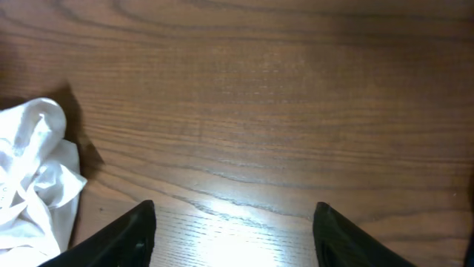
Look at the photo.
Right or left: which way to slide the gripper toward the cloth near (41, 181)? left
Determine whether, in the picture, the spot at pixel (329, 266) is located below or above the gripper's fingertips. below
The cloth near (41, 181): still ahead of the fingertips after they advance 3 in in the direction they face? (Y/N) Y
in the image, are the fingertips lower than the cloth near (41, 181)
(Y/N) Y
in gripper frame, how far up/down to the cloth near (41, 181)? 3.8 in down
